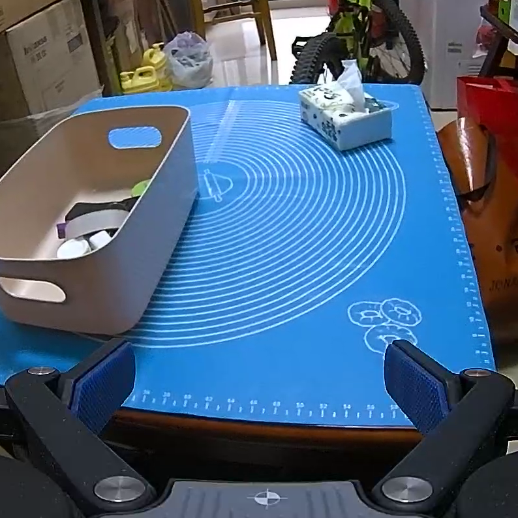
Input: Suppose a gap were cut just big enough for the tissue box seen at column 345, row 117 to drop through. Could the beige bin seen at column 166, row 196 be dropped through it?
A) yes B) no
Output: B
Input: Suppose the beige bin seen at column 166, row 196 moved straight down the image without any sideways drift. Would it end up in the right half of the frame?
A) no B) yes
Output: A
Input: To push the tissue box seen at column 345, row 117 aside, should the gripper travel along the left or right part of the frame?
A) left B) right
Output: B
Input: When the beige bin seen at column 166, row 196 is dragged toward the photo's centre, which side of it trails, right or left?
A) left B) right
Output: A
Input: Which would use up more space in a suitcase: the tissue box seen at column 345, row 117 or the beige bin seen at column 166, row 196?
A) the beige bin B) the tissue box
Output: A
